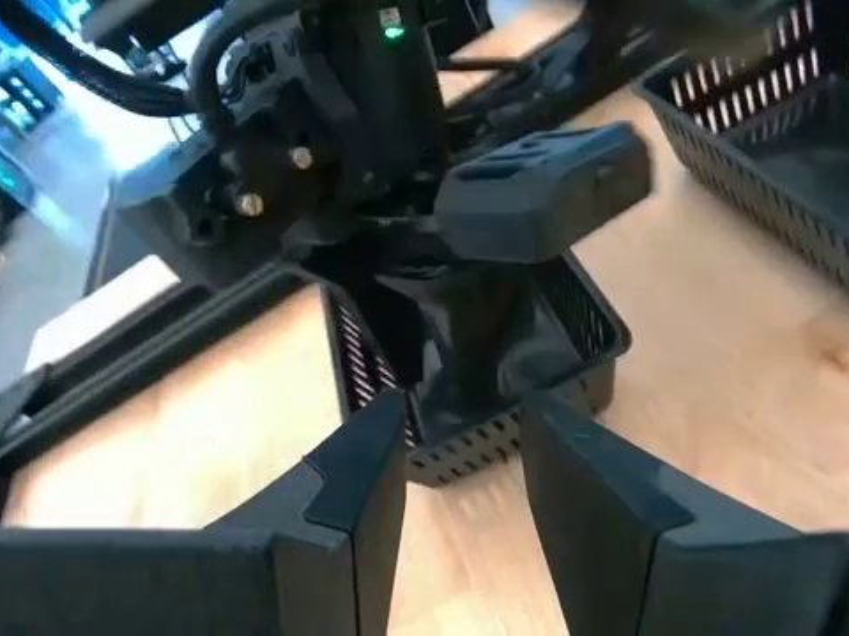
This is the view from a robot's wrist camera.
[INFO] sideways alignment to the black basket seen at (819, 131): 19 cm to the right
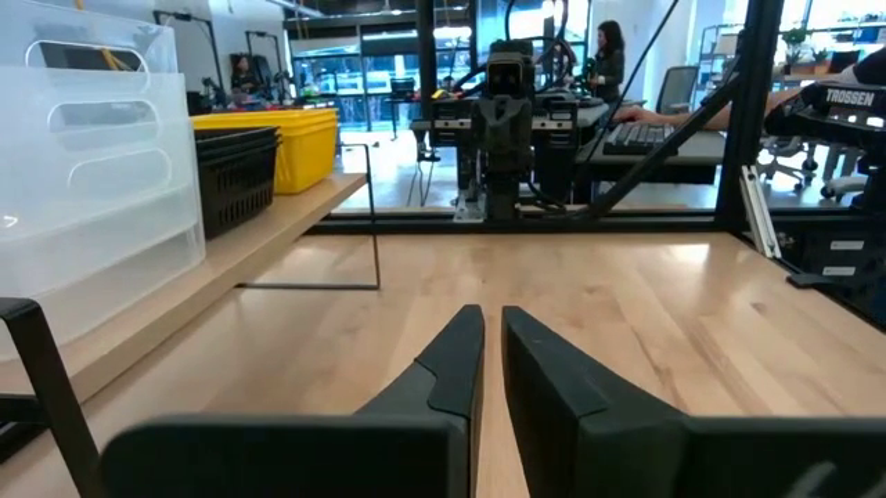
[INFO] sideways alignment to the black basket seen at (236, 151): 16 cm to the left
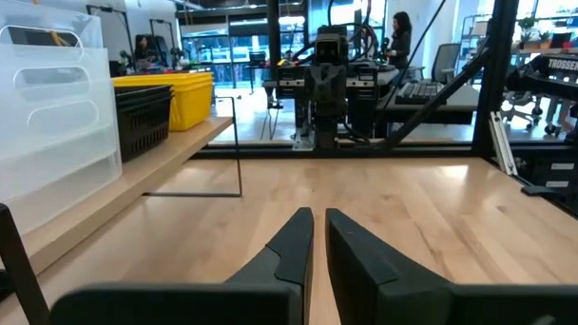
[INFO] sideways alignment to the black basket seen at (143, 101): 16 cm to the left
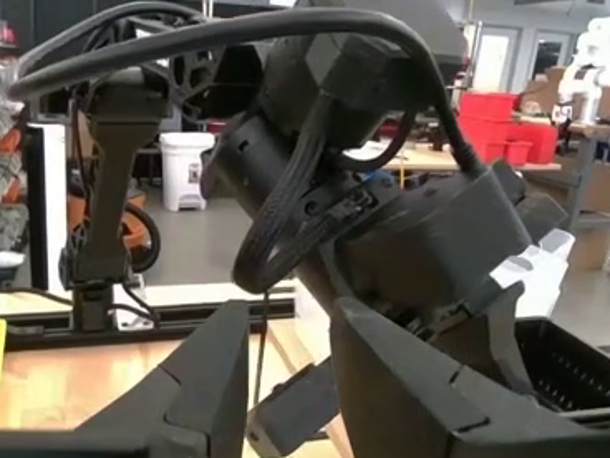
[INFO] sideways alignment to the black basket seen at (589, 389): 23 cm to the right
